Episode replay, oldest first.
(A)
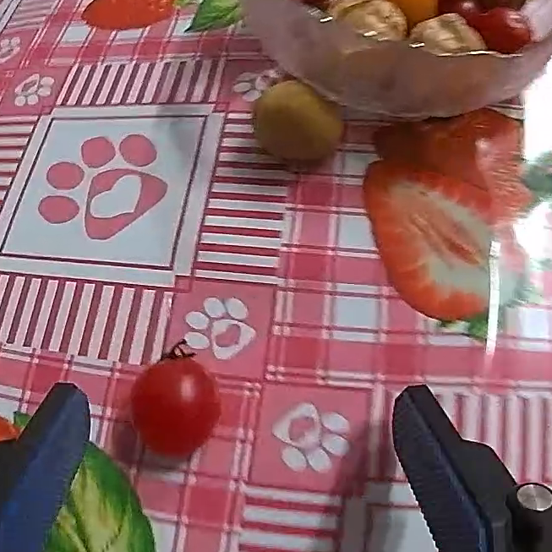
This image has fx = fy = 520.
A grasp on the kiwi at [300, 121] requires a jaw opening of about three centimetres.
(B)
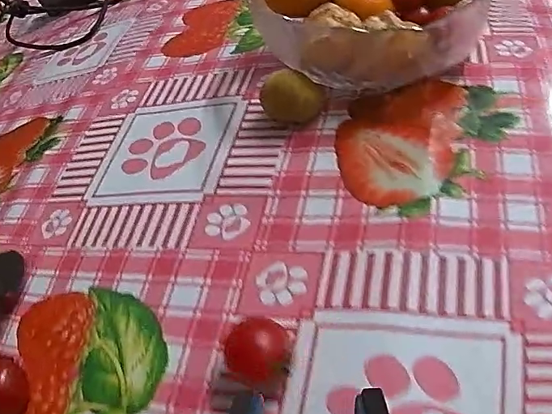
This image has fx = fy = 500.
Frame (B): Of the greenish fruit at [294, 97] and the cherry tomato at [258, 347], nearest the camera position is the cherry tomato.
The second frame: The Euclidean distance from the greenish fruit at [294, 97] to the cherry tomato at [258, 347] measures twelve centimetres.
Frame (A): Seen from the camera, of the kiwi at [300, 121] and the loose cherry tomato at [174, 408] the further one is the kiwi.
